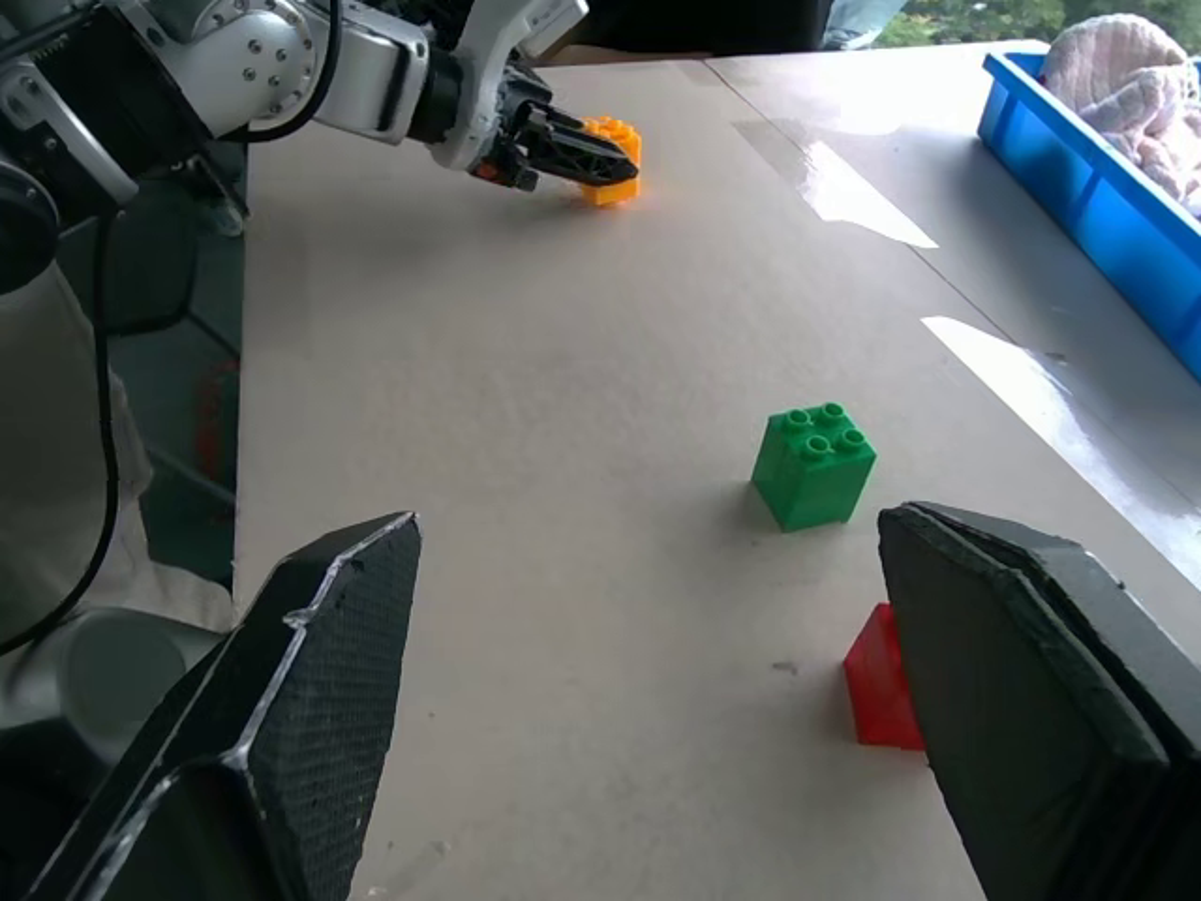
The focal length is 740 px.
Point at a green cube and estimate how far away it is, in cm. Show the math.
Location: (815, 460)
Edges: (752, 477), (874, 455)
Size in pixels = √((874 − 752)² + (477 − 455)²) = 124 px
True size ≈ 5.0 cm
Depth = focal length × true size / size in pixels = 740 × 5.0 / 124 = 29.8 cm
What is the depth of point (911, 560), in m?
0.092
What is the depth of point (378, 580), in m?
0.088
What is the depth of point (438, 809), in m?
0.215
